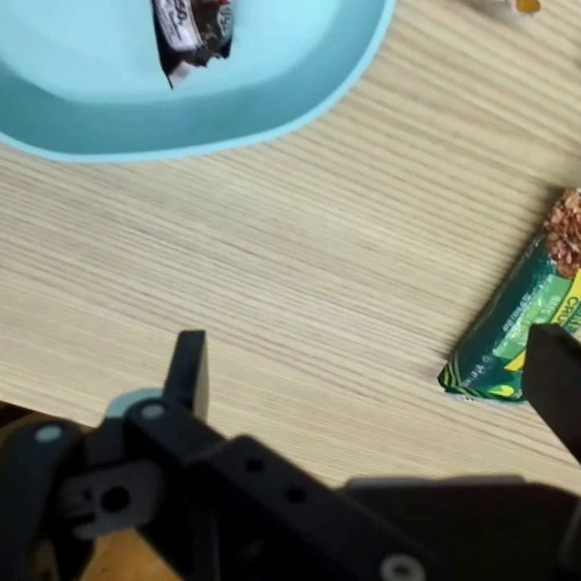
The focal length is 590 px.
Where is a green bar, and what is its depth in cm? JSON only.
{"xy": [541, 294], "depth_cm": 28.4}
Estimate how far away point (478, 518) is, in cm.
9.0
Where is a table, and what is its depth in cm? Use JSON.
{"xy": [136, 242], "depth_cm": 30.0}
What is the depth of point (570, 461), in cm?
37.8
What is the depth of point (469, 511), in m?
0.09
